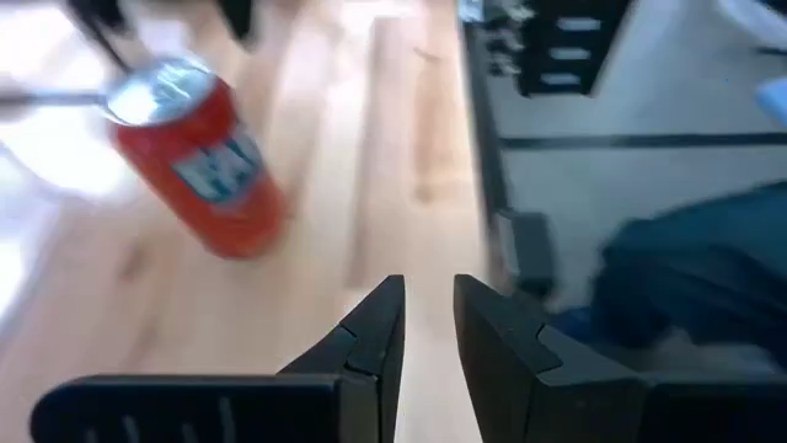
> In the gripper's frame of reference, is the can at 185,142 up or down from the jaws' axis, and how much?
Up 27 mm
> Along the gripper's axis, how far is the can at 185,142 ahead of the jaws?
100 mm
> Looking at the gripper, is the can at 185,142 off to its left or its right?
Left
